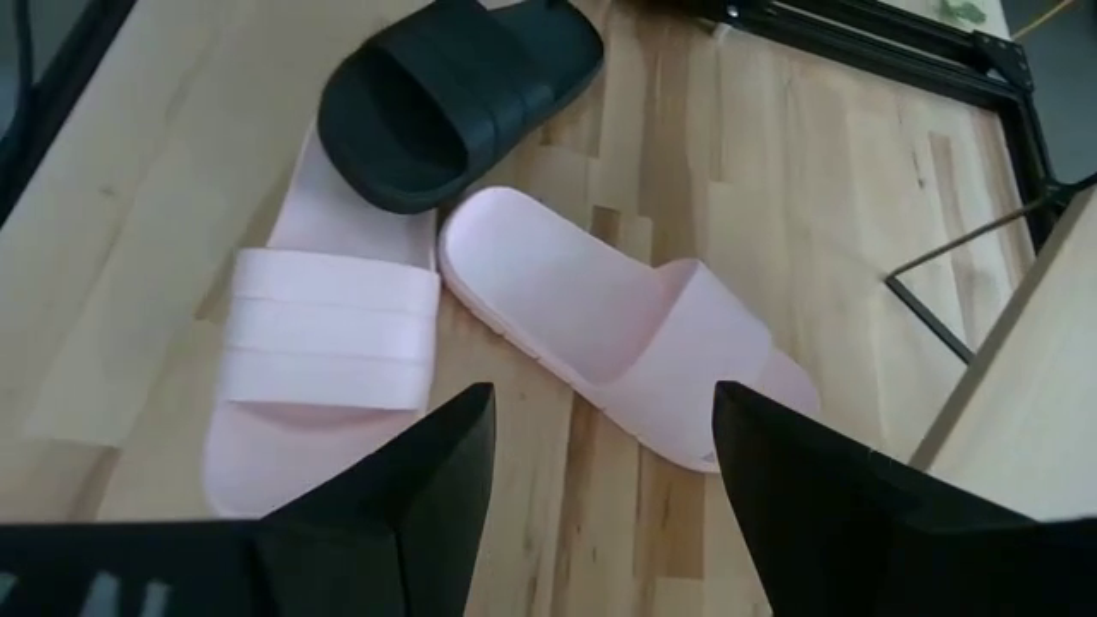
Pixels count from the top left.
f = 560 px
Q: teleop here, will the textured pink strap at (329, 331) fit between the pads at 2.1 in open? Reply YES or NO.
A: NO
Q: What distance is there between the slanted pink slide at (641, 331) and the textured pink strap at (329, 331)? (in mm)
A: About 159 mm apart.
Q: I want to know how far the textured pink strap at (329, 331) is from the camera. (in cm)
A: 26.3 cm or so.
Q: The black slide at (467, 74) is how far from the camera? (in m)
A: Estimated at 0.306 m.
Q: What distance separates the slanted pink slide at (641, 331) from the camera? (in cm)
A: The depth is 30.3 cm.
